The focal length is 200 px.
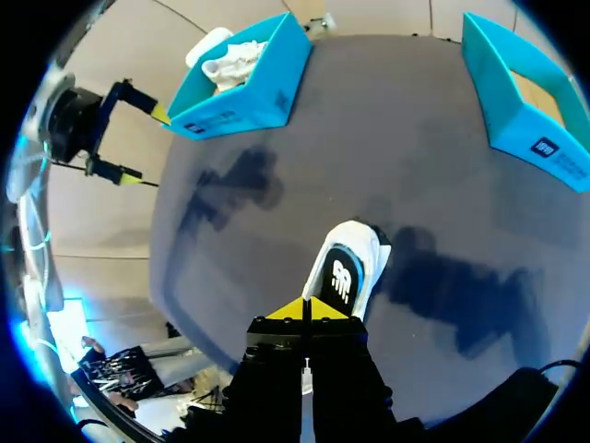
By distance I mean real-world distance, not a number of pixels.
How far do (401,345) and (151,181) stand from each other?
5.577ft

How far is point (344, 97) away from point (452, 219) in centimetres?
30.0

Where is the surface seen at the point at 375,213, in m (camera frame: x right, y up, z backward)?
(0.105, 0.021, -0.289)

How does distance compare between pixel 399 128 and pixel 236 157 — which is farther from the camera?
pixel 236 157

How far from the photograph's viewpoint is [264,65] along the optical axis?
25.3 cm

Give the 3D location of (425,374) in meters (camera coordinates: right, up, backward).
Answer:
(0.210, -0.264, -0.224)

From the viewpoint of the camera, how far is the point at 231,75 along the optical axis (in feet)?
1.278

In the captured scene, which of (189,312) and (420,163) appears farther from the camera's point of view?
(189,312)

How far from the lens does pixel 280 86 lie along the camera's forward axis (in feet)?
1.025

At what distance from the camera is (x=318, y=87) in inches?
13.63

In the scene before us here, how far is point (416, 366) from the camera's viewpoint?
9.22 inches

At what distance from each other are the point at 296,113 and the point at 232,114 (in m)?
0.136

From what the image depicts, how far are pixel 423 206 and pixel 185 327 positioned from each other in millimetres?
710

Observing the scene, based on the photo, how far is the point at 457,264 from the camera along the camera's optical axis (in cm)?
23.0

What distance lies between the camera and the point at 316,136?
0.339 meters

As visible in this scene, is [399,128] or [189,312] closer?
[399,128]

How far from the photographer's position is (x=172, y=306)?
513 millimetres

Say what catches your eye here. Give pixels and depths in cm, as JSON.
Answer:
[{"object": "shoe", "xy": [351, 260], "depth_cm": 20.5}]
